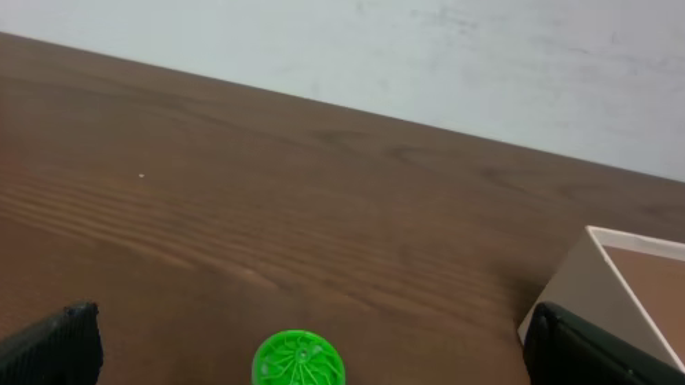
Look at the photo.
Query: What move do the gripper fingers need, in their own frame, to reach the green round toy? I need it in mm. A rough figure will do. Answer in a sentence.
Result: Your fingertips get to the green round toy if you move the hand 4 millimeters to the left, 133 millimeters down and 96 millimeters forward.
